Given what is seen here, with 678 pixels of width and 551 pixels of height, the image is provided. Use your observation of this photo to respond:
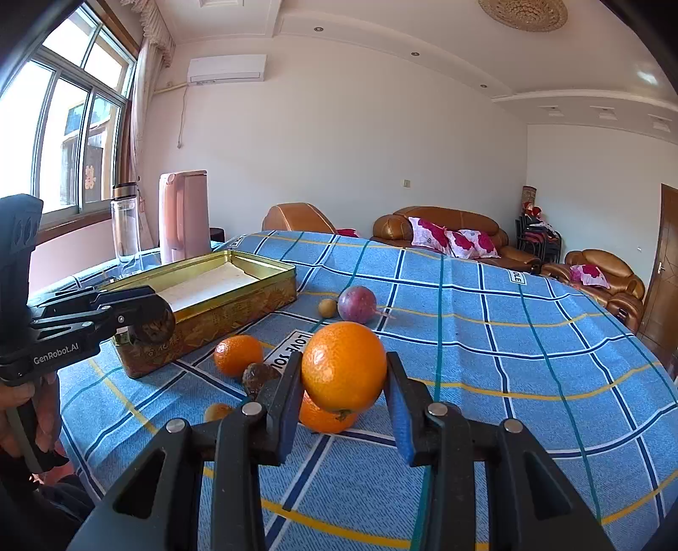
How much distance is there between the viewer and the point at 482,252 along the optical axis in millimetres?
2558

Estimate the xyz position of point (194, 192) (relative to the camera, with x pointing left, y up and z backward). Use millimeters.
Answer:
(333, 224, -487)

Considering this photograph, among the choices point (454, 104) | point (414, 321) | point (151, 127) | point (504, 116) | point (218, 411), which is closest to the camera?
point (218, 411)

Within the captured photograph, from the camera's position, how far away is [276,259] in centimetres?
51.4

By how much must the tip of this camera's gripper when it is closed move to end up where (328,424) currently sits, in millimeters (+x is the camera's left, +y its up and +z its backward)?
(10, -53, -30)

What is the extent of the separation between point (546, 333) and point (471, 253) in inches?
96.48

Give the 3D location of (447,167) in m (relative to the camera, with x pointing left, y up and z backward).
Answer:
(-1.348, 1.595, -2.877)

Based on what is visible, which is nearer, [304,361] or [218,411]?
[304,361]

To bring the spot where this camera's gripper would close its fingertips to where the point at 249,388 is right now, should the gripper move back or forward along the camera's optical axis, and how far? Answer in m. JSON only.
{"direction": "forward", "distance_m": 0.052}

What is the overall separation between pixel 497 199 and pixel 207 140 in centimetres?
392.2

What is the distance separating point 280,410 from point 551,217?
460.2 centimetres

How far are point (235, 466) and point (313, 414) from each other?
0.393 feet

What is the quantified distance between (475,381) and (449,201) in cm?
334.8

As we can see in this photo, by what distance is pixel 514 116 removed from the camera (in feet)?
9.385

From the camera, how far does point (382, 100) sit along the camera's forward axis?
7.668 ft

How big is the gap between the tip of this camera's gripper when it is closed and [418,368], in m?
0.152

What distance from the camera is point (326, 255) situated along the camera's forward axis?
0.516 metres

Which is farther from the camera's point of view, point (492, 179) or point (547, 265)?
point (492, 179)

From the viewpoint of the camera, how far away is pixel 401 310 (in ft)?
1.235

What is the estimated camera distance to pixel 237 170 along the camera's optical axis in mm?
2218

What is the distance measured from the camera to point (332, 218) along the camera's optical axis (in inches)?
106.69

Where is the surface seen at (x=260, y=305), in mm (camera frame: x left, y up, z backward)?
(109, -18, -335)

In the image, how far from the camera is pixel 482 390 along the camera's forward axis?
217 millimetres

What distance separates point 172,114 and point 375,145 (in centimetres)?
222.3

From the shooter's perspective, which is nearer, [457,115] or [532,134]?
[457,115]

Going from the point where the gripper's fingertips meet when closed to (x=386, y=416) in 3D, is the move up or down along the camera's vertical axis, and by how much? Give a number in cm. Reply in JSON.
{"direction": "down", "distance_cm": 6.4}

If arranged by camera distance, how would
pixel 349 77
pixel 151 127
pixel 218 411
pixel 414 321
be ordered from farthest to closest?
pixel 349 77
pixel 151 127
pixel 414 321
pixel 218 411
